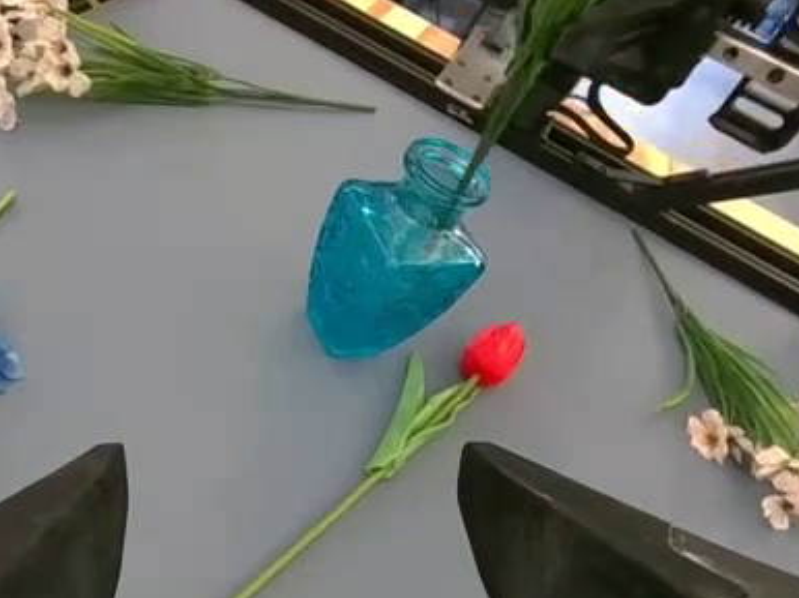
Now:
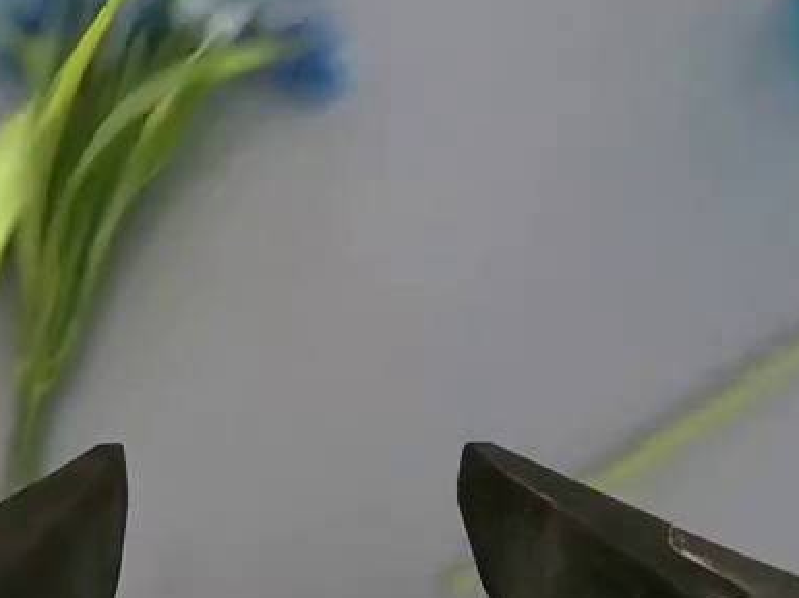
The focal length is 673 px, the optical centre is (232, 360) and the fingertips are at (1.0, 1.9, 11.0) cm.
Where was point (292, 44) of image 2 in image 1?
out of view
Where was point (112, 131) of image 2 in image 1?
out of view
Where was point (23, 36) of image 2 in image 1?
out of view
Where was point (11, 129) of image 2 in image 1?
out of view
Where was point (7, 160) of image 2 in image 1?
out of view
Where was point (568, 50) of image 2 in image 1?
[164, 351]
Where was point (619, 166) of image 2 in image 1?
[202, 419]
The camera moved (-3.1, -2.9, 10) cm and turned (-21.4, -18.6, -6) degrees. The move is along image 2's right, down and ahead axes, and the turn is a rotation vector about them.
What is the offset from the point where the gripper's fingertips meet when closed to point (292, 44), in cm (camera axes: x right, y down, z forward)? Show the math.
In image 1: out of view, so can't triangulate
Depth ~ 20.9 cm
Right of the camera = (x - centre x) * depth / focal length = (292 - 232) * 20.9 / 673 = 1.9 cm
Down from the camera = (y - centre y) * depth / focal length = (44 - 360) * 20.9 / 673 = -9.8 cm
From the fingertips = (right, down, depth) - fingertips = (1.9, -9.8, 20.9) - (1.0, 1.9, 11.0) = (0.9, -11.7, 9.9) cm
Is that point where the fingertips would close? no
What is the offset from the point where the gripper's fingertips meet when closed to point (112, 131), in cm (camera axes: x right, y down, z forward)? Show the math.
In image 1: out of view, so can't triangulate
Depth ~ 18.0 cm
Right of the camera = (x - centre x) * depth / focal length = (112 - 232) * 18.0 / 673 = -3.2 cm
Down from the camera = (y - centre y) * depth / focal length = (131 - 360) * 18.0 / 673 = -6.1 cm
From the fingertips = (right, down, depth) - fingertips = (-3.2, -6.1, 18.0) - (1.0, 1.9, 11.0) = (-4.2, -8.0, 7.0) cm
Is that point where the fingertips would close? no
